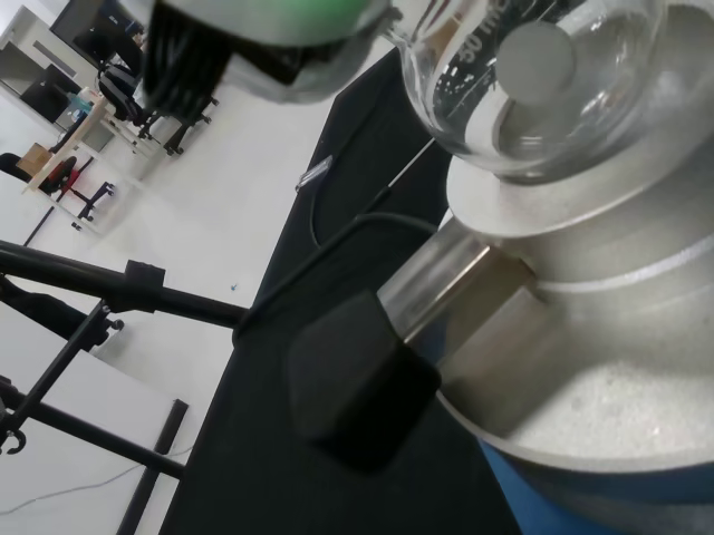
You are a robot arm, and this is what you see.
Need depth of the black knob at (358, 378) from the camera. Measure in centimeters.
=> Approximately 14.7 cm
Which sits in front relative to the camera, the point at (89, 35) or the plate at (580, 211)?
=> The plate at (580, 211)
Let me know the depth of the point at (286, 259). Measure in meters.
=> Approximately 0.549 m
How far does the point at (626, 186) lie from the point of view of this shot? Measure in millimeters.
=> Approximately 117 mm
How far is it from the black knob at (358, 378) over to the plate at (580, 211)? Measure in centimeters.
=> Approximately 5.8 cm
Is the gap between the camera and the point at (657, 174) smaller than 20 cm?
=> Yes
